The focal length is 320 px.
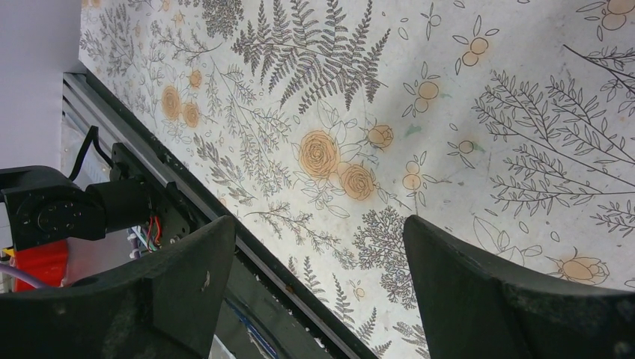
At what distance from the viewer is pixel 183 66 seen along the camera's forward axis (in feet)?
1.145

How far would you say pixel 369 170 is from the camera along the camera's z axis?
239 millimetres

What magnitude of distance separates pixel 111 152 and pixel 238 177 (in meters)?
0.285

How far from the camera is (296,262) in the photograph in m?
0.298

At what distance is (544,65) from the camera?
0.557 feet

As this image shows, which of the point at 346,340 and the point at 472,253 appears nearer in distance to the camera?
the point at 472,253

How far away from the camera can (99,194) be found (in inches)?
14.57

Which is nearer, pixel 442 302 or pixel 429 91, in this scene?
pixel 442 302

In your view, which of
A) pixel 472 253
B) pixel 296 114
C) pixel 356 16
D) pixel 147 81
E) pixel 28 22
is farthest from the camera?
pixel 28 22

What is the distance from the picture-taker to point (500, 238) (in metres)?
0.195

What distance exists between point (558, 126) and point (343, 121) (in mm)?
134

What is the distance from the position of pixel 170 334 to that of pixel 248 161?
236 mm

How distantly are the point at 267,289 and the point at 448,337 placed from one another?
0.253 metres

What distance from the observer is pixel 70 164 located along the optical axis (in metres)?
0.590

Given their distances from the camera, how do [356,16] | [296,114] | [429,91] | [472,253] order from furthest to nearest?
[296,114] > [356,16] > [429,91] > [472,253]

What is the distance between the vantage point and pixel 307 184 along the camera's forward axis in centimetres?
27.6

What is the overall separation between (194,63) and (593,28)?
325mm

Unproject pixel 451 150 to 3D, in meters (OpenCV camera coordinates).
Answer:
(0.082, -0.021, 0.204)

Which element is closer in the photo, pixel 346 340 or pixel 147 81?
pixel 346 340

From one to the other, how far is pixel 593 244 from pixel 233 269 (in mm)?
308

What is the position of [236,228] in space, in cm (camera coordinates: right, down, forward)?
(-8.9, 4.8, 34.2)

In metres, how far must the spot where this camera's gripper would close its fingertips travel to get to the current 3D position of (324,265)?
0.140

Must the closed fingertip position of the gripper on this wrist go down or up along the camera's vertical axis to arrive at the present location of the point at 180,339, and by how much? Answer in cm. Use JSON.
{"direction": "down", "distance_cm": 2.7}

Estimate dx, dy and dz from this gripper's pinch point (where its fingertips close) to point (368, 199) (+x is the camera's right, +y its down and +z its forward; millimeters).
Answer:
(36, -6, 95)

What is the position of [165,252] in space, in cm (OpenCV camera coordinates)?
(-4.8, 2.1, 9.9)

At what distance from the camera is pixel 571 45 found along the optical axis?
0.162 metres

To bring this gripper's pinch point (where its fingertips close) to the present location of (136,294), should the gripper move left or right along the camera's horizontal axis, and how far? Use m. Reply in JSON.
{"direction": "left", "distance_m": 0.040}
